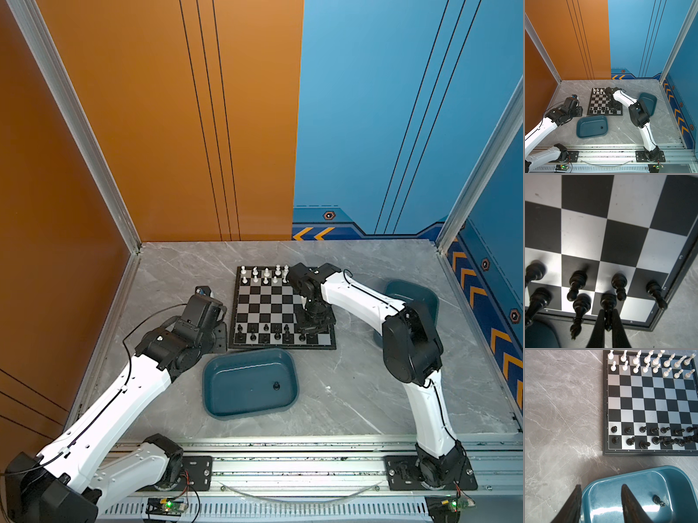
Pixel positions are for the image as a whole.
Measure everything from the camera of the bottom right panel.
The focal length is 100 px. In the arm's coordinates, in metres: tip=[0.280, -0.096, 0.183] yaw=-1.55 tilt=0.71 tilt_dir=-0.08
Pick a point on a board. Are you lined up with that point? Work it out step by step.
Board: pixel (654, 400)
Where the gripper would land if lowered vertically: (595, 471)
Error right in the image ≈ 0.174 m
Error up in the image ≈ 0.188 m
Image right, in the arm's axes = (cos(yaw), sin(yaw)) = (cos(-1.55), sin(-1.55)) = (0.021, -1.000)
Image up, in the arm's axes = (-sin(yaw), cos(yaw)) = (1.000, 0.021)
Move = error right × image right + error up × image up = 0.174 × (0.021, -1.000) + 0.188 × (1.000, 0.021) = (0.192, -0.170) m
Goal = tip + move = (0.280, -0.096) + (0.192, -0.170) = (0.472, -0.266) m
Length of the move = √(0.192² + (-0.170)²) = 0.256 m
Lined up (within 0.02 m)? 0.256 ≥ 0.02, so no
